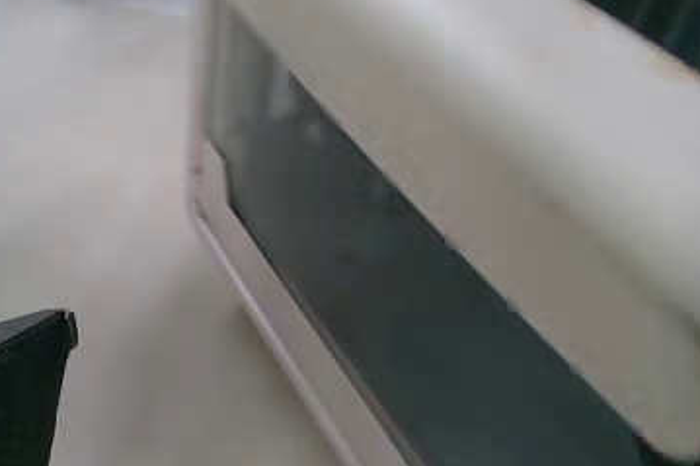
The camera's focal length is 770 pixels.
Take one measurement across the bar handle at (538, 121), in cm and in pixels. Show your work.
True size ≈ 3.1 cm
Edge pixels: (459, 250), (605, 15)
Size in pixels = √((605 - 459)² + (250 - 15)²) = 277 px
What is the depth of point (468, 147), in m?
0.082
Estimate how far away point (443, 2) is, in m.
0.088
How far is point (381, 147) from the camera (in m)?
0.100
